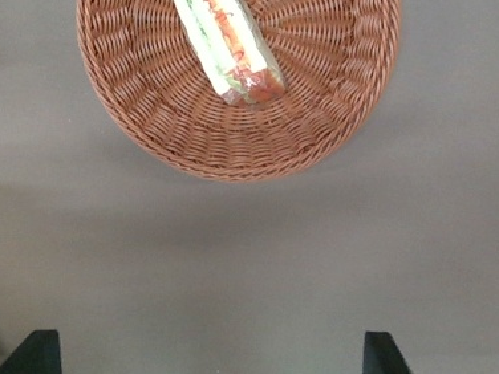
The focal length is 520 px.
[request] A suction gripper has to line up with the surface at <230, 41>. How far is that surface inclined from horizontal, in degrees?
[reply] 43
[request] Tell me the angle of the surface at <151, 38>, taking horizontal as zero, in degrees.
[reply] 3
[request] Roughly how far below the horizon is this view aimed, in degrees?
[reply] 70
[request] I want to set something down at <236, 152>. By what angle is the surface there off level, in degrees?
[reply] 56
